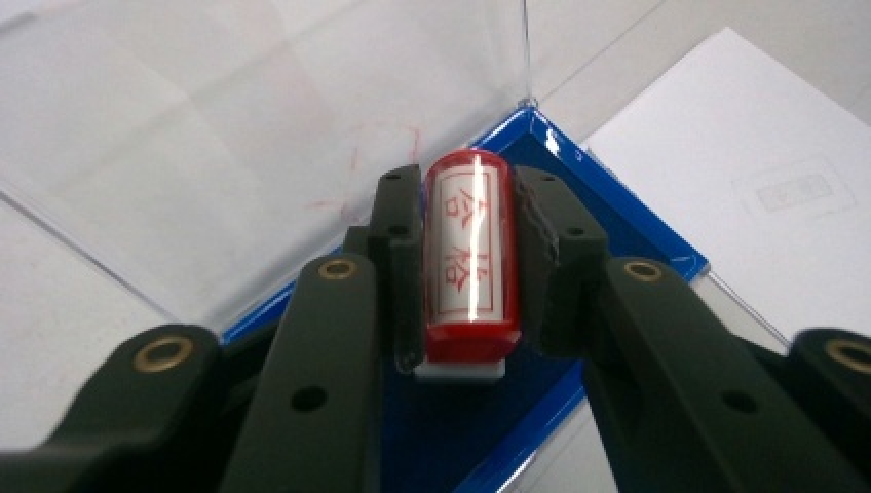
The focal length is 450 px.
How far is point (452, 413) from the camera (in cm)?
12.5
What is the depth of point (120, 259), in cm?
15.2
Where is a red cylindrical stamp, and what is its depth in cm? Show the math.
Pixel: (469, 261)
Opposite edges: (472, 150), (472, 362)
Apparent span = 362 - 150 = 212 px
True span ≈ 5.2 cm
Depth = focal length × true span / apparent span = 450 × 5.2 / 212 = 11.0 cm
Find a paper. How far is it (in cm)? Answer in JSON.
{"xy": [736, 148], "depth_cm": 17.8}
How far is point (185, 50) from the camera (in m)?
0.185
